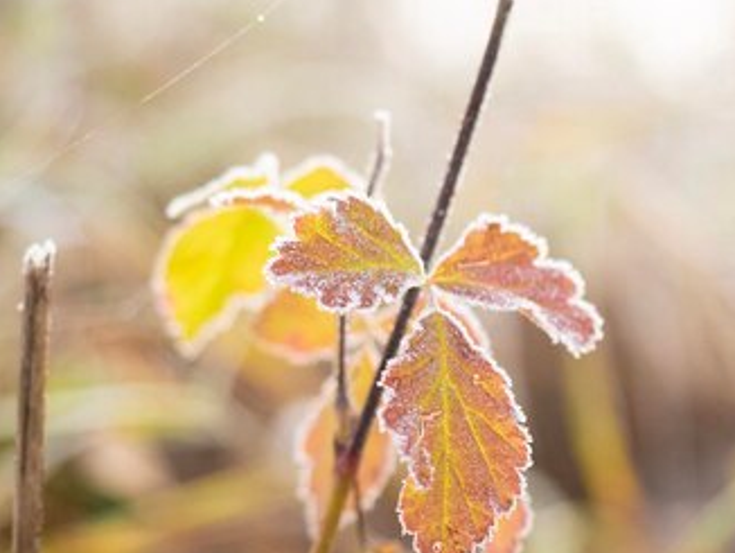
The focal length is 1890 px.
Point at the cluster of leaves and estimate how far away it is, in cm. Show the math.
Position in the image: (438, 355)
Endpoints: (208, 183), (528, 499)
Size in pixels = sqrt((528 - 208)^2 + (499 - 183)^2) = 450 px
Actual size: about 7.8 cm
Distance from the camera = focal length * actual size / size in pixels = 1890 * 7.8 / 450 = 32.8 cm
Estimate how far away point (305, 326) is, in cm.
38.1
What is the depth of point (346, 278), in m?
0.32
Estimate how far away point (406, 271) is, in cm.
32.8
